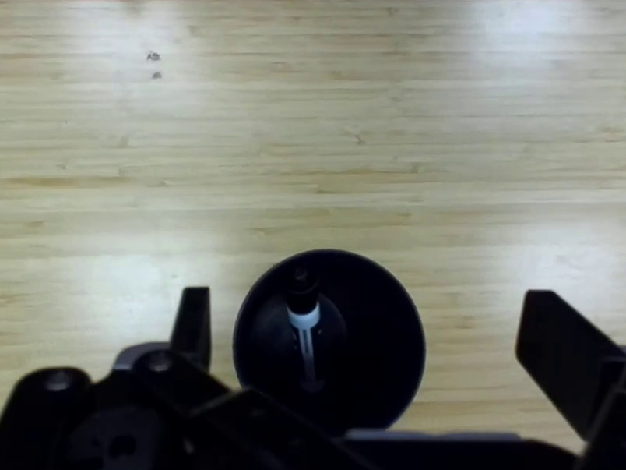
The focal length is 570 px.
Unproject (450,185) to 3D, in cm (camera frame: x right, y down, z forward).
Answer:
(9.6, -3.5, 41.3)

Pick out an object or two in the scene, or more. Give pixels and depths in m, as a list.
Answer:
- marker (304, 319): 0.294 m
- cup (385, 338): 0.300 m

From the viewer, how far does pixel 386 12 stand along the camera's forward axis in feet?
1.387

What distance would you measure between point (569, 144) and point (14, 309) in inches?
15.83

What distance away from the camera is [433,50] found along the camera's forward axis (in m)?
0.424

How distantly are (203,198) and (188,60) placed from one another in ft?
0.325

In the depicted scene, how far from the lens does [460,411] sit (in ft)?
1.291

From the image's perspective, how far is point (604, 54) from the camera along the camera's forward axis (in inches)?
17.48

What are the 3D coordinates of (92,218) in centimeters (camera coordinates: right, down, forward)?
(-14.8, -1.1, 37.3)

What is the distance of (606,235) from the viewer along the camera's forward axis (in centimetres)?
42.6

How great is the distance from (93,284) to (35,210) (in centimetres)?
6.3

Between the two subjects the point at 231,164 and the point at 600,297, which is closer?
the point at 231,164

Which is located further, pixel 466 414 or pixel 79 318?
pixel 466 414

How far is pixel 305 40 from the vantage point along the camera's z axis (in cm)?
41.1

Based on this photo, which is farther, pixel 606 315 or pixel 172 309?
pixel 606 315

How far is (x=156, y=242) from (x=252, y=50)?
15.2 centimetres

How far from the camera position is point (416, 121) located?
41.6 centimetres

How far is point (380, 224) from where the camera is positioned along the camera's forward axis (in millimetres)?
402
